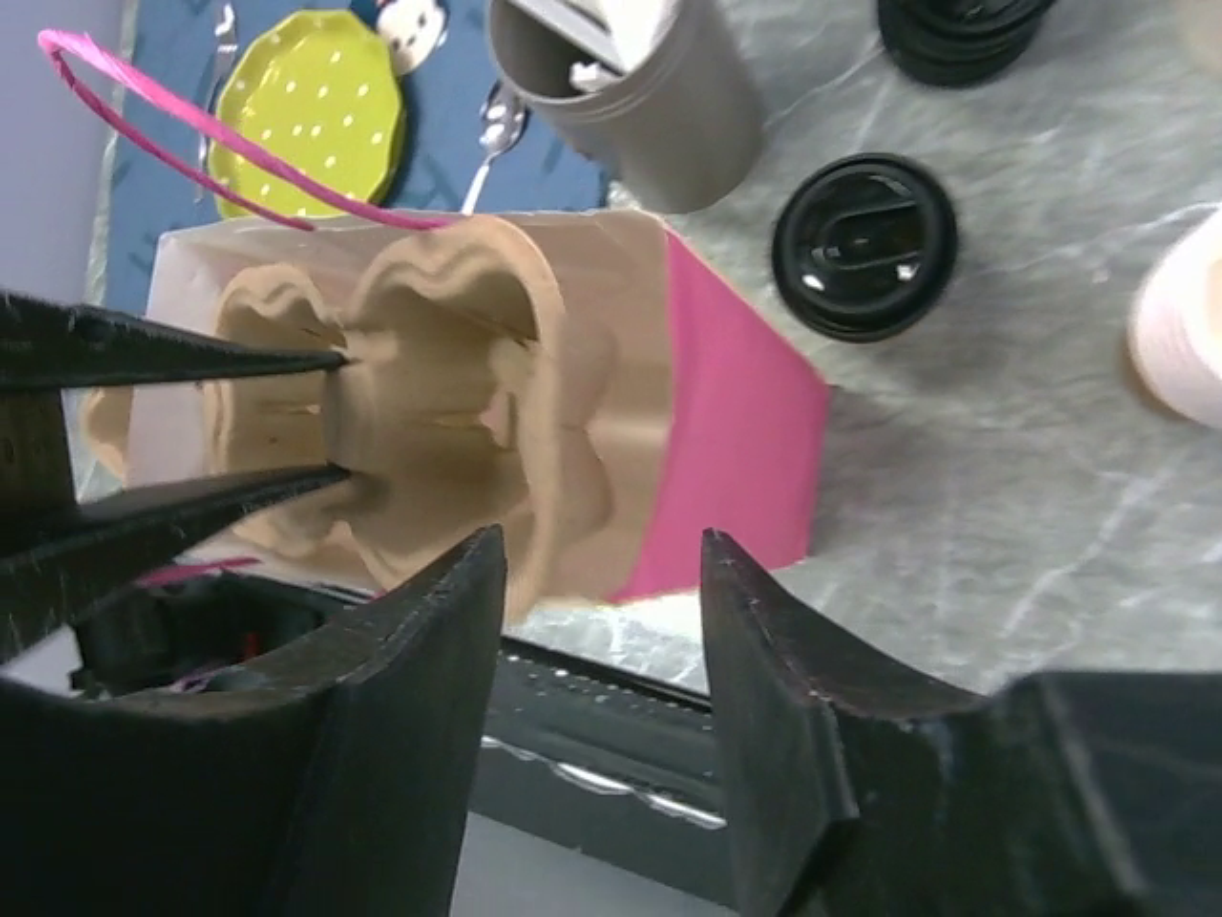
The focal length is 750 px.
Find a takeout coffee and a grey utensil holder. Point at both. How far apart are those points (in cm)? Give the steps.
Takeout coffee: at (865, 245), depth ≈ 34.8 cm
Grey utensil holder: at (631, 96), depth ≈ 35.3 cm
Gap across the image ≈ 13.1 cm
Depth gap = 35.3 - 34.8 = 0.5 cm
Distance = √(gap across the image² + depth gap²) = √(13.1² + 0.5²) = 13.1 cm
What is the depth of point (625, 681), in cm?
49.7
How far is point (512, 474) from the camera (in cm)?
24.4
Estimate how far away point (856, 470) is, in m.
0.445
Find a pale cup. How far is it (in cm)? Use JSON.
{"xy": [1184, 316], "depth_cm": 25.3}
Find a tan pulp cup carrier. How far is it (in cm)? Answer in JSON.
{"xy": [459, 402], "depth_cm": 24.4}
